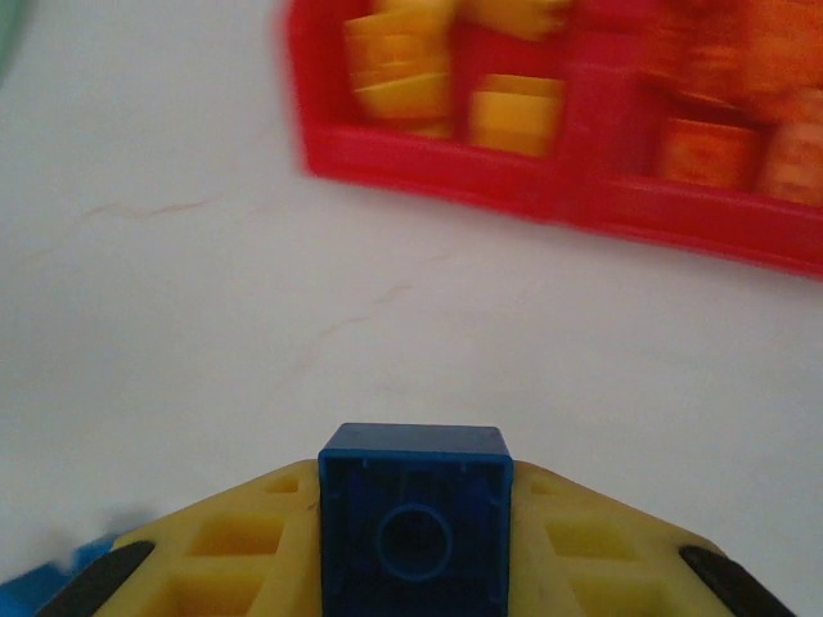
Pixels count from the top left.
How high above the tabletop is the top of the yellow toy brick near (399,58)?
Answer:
~5.6 cm
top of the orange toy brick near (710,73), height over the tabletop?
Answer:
~4.5 cm
